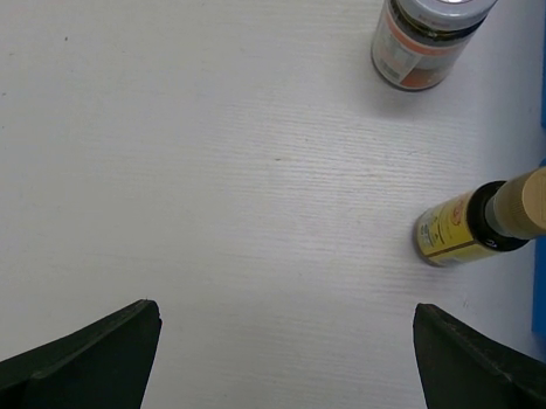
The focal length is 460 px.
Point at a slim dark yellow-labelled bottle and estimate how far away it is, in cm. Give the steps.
Location: (491, 221)
Opposite edges: (490, 182), (511, 251)
Size in the image = √((511 - 490)² + (251 - 182)²) = 72 px
Real size ≈ 3.6 cm
Depth = focal length · real size / size in the image = 460 · 3.6 / 72 = 23.0 cm
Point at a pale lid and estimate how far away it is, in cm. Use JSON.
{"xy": [447, 2], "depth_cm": 24.8}
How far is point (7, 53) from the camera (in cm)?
34.7
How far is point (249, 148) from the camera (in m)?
0.341
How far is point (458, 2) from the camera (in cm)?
24.8
